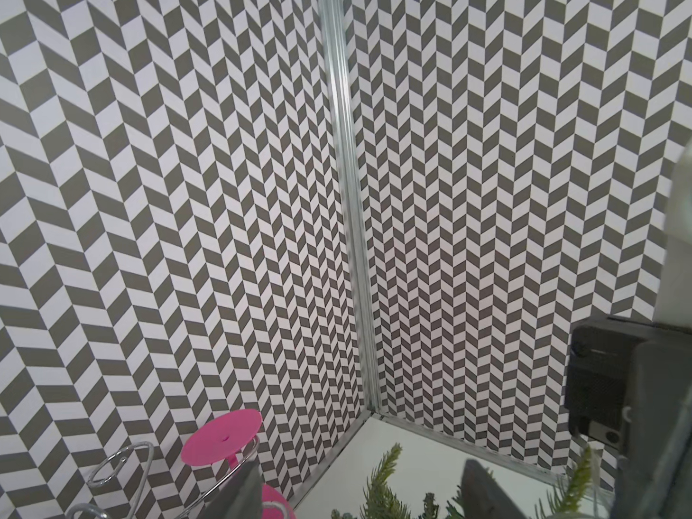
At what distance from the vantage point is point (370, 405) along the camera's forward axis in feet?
2.63

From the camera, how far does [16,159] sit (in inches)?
10.80

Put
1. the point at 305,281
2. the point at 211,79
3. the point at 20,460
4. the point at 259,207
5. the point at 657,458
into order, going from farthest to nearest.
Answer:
the point at 305,281, the point at 259,207, the point at 211,79, the point at 20,460, the point at 657,458

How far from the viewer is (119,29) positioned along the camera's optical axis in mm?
332

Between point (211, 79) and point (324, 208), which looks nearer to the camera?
point (211, 79)

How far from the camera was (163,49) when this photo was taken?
0.37 metres

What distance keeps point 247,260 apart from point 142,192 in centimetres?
16.9

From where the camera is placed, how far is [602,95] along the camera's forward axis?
442 millimetres

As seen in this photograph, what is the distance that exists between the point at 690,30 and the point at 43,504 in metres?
0.85

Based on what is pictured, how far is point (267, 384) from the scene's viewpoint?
0.54m

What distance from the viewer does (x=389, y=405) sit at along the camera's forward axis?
2.596ft

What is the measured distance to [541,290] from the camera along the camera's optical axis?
540 millimetres

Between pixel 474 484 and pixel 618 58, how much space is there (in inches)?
21.37

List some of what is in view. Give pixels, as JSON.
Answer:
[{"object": "chrome wire rack", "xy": [111, 476]}]

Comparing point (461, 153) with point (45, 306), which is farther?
point (461, 153)

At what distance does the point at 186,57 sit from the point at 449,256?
0.50 m

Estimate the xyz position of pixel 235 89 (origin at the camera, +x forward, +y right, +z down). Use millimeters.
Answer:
(445, -156, -221)

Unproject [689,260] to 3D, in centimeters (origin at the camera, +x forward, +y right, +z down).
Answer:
(12.4, 12.5, 0.0)
